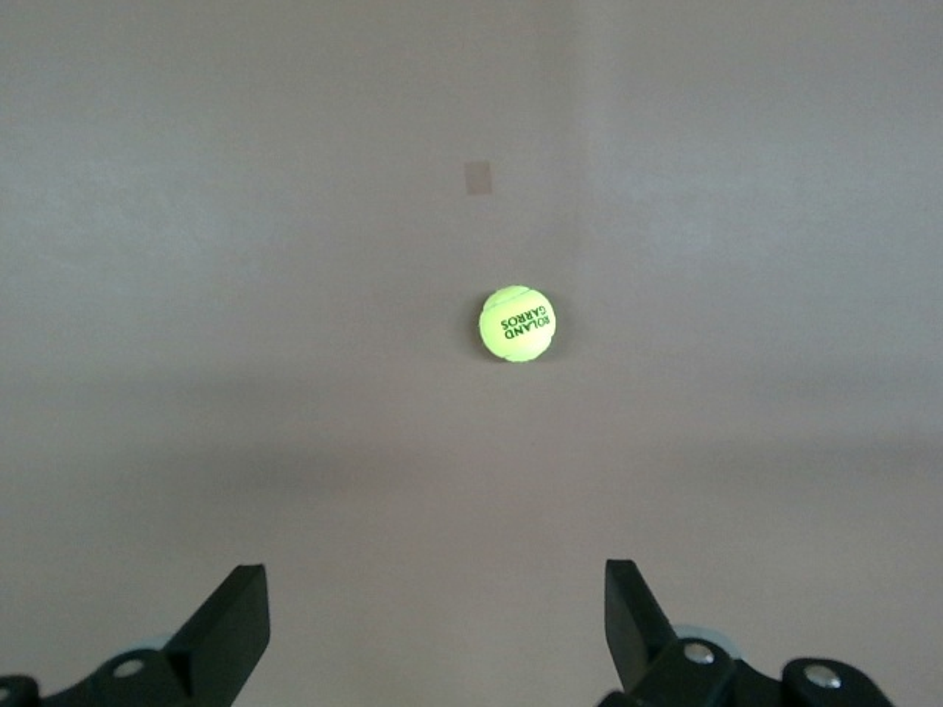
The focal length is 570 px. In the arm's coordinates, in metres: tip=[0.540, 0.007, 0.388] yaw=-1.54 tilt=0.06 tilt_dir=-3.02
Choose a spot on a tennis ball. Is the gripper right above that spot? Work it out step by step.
Tennis ball: pixel (516, 323)
Where the gripper would land: (463, 363)
Offset right in the picture ≈ 0.047 m
Offset up in the picture ≈ 0.045 m
Picture right, in the arm's axes = (cos(yaw), sin(yaw)) = (cos(-1.54), sin(-1.54)) = (0.031, -1.000)
Picture up, in the arm's axes = (-sin(yaw), cos(yaw)) = (1.000, 0.031)
Move = offset right × picture right + offset up × picture up = 0.047 × (0.031, -1.000) + 0.045 × (1.000, 0.031) = (0.046, -0.046) m
New position = tip + move = (0.540, 0.007) + (0.046, -0.046) = (0.586, -0.039) m
Distance to move = √(0.046² + (-0.046)²) = 0.065 m
Lined up (within 0.02 m)? 0.065 ≥ 0.02, so no
